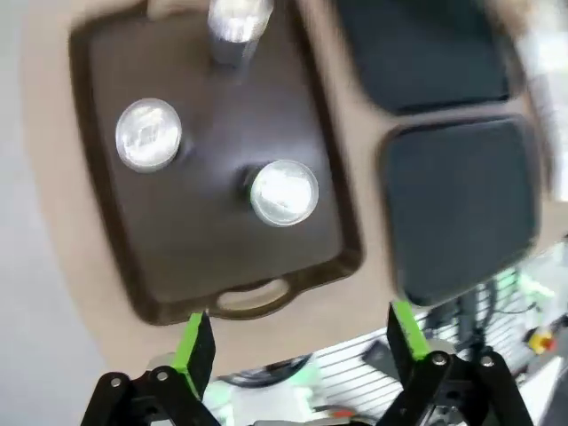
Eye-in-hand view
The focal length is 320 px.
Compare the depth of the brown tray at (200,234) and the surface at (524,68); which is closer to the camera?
Going with the brown tray at (200,234).
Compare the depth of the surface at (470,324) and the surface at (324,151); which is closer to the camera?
Going with the surface at (324,151).
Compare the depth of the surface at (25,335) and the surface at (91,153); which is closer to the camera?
Going with the surface at (91,153).
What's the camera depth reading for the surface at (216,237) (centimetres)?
It's roughly 36.8 cm from the lens.
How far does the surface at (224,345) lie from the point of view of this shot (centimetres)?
Somewhere near 39.4 cm.
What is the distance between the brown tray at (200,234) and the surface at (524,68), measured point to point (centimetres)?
About 62.3 cm apart.
